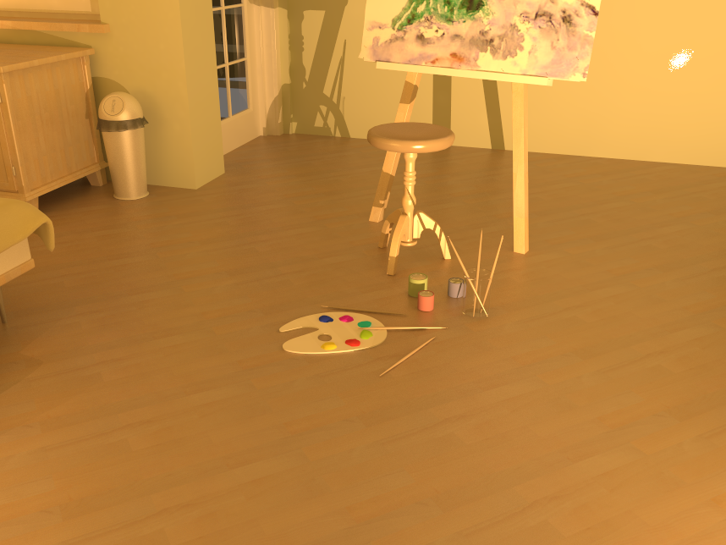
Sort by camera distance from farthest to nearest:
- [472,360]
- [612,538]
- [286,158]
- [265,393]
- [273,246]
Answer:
[286,158], [273,246], [472,360], [265,393], [612,538]

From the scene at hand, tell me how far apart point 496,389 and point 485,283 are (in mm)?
491

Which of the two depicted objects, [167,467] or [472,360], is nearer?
[167,467]

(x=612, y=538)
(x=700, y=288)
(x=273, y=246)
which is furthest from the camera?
(x=273, y=246)

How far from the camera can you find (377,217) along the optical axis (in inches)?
143

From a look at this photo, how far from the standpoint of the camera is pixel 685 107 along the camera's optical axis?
4.51 meters

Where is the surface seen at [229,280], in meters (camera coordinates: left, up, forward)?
(0.53, -0.03, 2.99)

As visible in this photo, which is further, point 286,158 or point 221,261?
point 286,158

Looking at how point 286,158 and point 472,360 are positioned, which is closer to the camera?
point 472,360

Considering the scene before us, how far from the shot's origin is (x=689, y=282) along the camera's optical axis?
9.83 ft

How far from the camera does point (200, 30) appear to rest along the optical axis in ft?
12.9

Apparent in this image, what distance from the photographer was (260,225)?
141 inches

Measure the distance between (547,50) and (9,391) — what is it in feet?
7.60

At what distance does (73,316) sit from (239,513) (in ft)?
4.15

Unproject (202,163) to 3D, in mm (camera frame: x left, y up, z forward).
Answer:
(879, 596, 4136)

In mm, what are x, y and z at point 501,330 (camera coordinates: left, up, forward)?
(-483, -202, 2612)

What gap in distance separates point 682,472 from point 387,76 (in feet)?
11.9

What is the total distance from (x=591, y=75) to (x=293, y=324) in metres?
2.91

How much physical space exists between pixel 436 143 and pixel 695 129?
245 centimetres

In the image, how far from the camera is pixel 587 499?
181cm

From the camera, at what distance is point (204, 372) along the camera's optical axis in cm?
235

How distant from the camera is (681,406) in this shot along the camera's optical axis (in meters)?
2.18

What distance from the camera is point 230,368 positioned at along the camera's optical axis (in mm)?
2370
